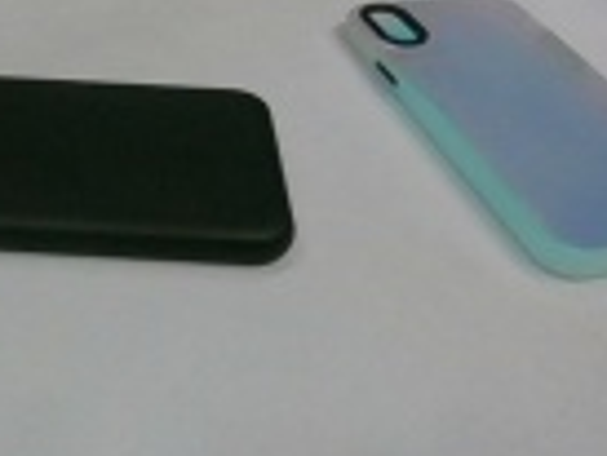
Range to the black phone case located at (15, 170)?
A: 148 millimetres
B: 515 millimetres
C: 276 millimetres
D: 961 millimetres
C
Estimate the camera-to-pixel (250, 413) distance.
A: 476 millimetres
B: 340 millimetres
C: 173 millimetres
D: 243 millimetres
D
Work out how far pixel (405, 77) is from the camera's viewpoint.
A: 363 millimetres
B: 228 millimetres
A
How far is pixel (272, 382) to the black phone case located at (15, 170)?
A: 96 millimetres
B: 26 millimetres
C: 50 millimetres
A
